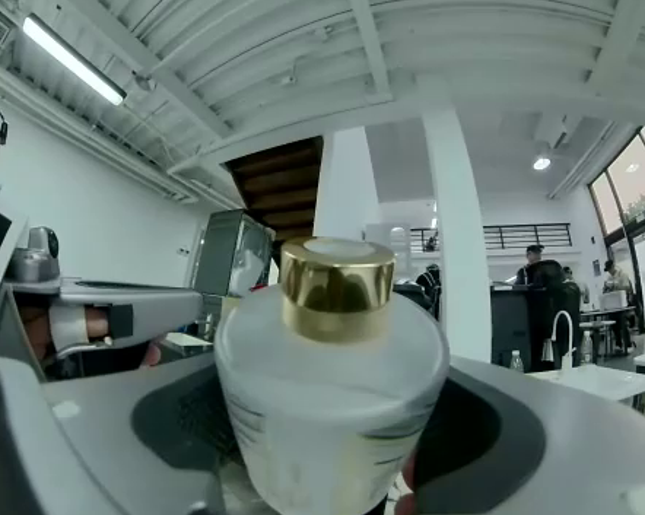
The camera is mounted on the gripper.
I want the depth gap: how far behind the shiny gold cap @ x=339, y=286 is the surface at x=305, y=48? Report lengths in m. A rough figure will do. 1.2 m.
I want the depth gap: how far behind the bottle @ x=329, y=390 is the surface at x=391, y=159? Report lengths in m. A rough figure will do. 5.0 m.
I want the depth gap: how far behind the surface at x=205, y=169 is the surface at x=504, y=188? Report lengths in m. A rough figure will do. 2.1 m.
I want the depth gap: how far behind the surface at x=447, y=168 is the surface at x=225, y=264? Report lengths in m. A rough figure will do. 0.8 m.
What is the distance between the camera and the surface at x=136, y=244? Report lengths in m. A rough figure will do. 2.6 m.
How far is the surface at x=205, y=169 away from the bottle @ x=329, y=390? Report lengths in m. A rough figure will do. 3.2 m.
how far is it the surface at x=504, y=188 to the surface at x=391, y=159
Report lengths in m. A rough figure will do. 3.2 m.
